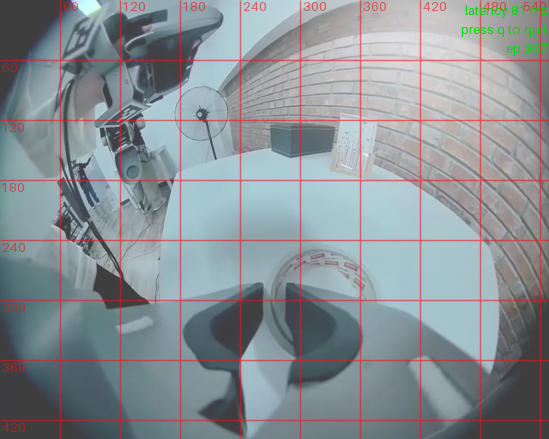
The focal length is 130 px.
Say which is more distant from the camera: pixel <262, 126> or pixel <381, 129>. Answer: Pixel <262, 126>
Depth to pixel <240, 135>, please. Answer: 1.786 metres
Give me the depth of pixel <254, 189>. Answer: 0.253 metres
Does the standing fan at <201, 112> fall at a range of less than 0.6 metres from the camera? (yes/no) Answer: No
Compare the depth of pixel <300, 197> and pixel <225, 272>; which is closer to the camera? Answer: Pixel <225, 272>
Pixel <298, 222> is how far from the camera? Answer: 0.182 metres
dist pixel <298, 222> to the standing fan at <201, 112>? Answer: 2.279 metres
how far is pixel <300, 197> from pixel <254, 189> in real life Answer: 0.092 metres
